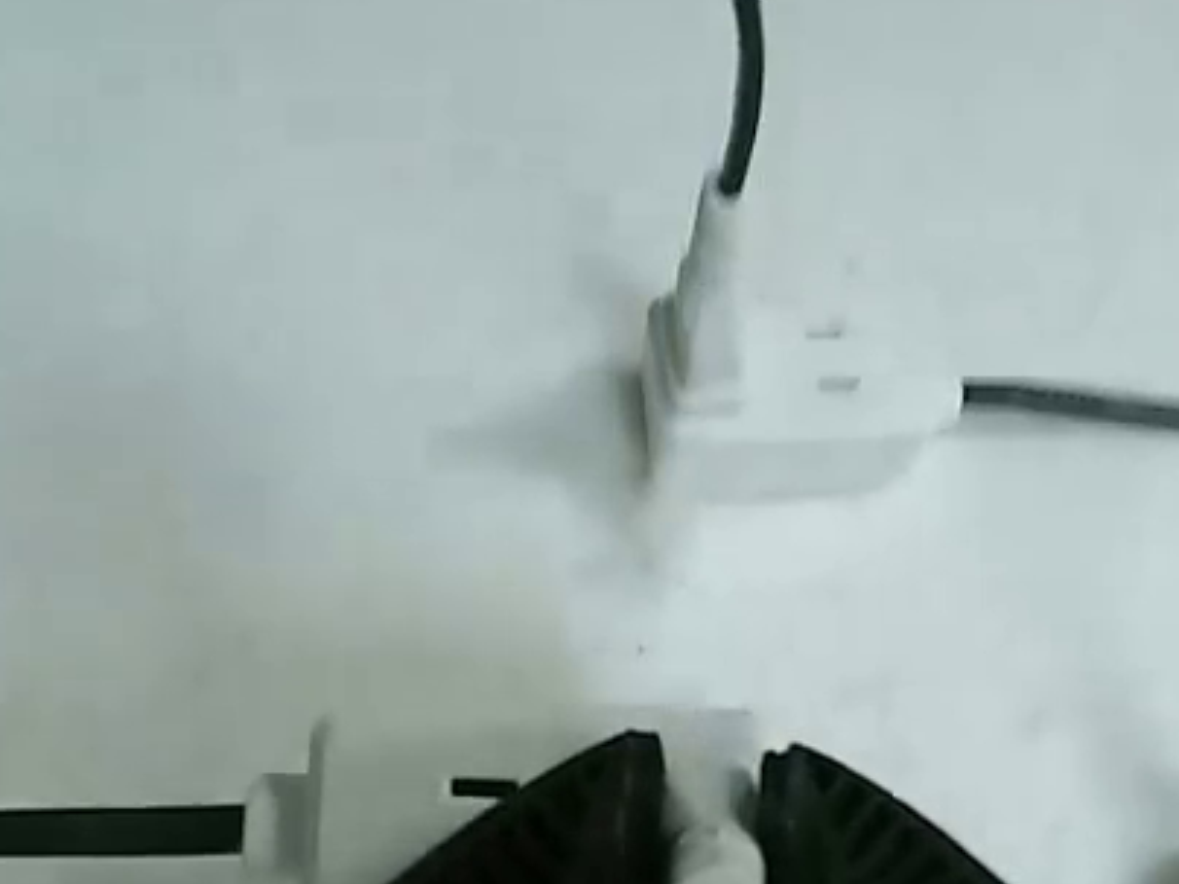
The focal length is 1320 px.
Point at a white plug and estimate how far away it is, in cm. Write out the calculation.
Pixel: (763, 406)
Endpoints: (652, 304), (872, 487)
Span in pixels = sqrt((872 - 652)**2 + (487 - 304)**2) = 286 px
Actual span ~ 5.0 cm
Distance = focal length * actual span / span in pixels = 1320 * 5.0 / 286 = 23.1 cm
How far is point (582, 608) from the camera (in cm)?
21.6
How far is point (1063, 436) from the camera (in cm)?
24.2
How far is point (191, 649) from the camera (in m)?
0.206
